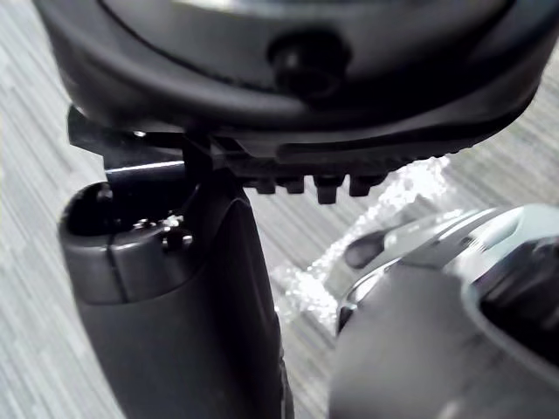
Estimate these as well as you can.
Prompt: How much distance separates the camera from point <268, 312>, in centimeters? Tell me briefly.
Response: Point <268, 312> lies at roughly 8.0 cm from the camera.

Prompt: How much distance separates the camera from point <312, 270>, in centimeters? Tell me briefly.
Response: Point <312, 270> lies at roughly 63.0 cm from the camera.

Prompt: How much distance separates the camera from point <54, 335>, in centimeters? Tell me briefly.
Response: Point <54, 335> lies at roughly 83.7 cm from the camera.

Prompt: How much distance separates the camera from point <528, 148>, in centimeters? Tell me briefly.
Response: Point <528, 148> lies at roughly 53.7 cm from the camera.

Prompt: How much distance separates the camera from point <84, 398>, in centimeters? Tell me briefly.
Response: Point <84, 398> lies at roughly 83.0 cm from the camera.

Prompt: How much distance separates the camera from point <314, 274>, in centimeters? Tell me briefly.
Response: Point <314, 274> lies at roughly 63.0 cm from the camera.

